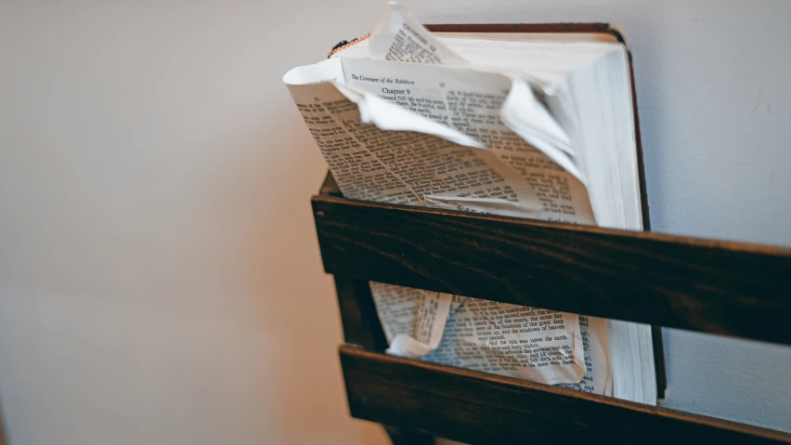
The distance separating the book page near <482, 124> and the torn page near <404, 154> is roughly 0.051 m.
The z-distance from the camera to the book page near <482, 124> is 0.493 m.
